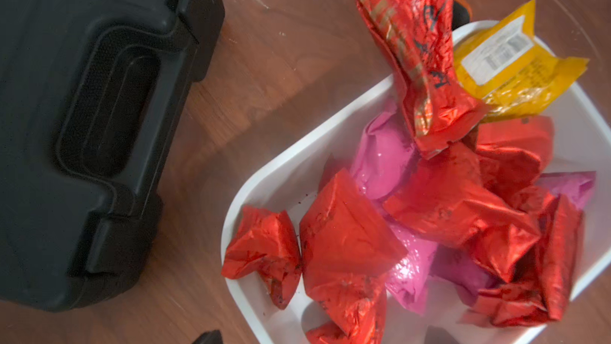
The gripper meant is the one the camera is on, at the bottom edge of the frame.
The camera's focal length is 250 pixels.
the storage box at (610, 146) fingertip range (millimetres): 209
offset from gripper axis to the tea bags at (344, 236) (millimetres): right: 10; up: 9
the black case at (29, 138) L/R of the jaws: left
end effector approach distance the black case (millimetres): 78
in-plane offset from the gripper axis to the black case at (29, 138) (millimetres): left: 168; up: 50
